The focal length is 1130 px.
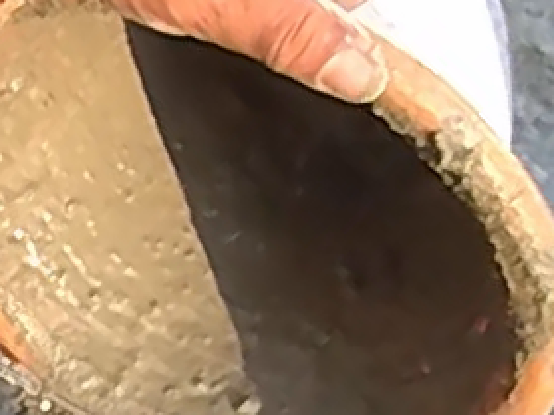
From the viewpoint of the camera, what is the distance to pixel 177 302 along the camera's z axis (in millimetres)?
531

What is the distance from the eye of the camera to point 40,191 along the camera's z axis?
1.639ft

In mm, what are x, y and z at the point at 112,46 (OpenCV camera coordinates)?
(-75, -73, 508)

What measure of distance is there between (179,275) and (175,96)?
8.8 centimetres

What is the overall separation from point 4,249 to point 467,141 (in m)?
0.241

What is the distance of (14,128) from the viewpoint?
1.570 ft

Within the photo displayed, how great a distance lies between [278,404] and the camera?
502mm

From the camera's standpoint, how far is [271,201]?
1.816 feet

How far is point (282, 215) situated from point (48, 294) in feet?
0.397

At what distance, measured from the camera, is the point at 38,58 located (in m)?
0.464

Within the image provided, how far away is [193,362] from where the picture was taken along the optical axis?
20.43 inches

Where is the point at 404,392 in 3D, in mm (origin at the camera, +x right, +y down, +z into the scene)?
(51, 75, 472)

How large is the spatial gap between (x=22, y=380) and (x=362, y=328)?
0.160 m

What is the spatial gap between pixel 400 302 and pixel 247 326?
71 millimetres

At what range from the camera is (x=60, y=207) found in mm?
510

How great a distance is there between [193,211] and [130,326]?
67mm

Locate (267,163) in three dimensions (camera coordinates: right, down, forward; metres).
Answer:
(-0.005, -0.021, 0.559)

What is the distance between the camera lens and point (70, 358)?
504 mm
